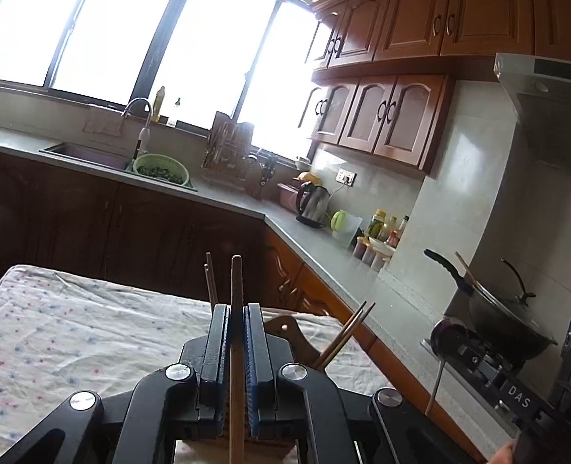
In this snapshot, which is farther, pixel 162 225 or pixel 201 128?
pixel 201 128

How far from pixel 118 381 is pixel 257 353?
367mm

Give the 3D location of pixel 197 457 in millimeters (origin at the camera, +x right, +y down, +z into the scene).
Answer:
(-92, 271, 289)

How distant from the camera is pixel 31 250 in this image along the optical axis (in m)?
1.115

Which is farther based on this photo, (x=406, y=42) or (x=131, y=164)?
(x=131, y=164)

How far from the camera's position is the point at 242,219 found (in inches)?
59.03

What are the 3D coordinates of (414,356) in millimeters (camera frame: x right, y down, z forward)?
(321, 294, 664)

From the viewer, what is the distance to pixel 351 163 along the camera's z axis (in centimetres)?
194.9

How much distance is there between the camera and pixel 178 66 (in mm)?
1771

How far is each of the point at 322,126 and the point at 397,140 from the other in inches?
25.32

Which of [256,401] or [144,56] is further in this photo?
[144,56]

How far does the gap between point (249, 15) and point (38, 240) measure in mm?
1983

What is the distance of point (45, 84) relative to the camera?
55.30 inches

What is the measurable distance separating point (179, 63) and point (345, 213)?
4.723ft

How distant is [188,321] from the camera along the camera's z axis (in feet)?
1.803

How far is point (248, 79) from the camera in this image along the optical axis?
1981mm

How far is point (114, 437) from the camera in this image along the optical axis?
0.179 ft
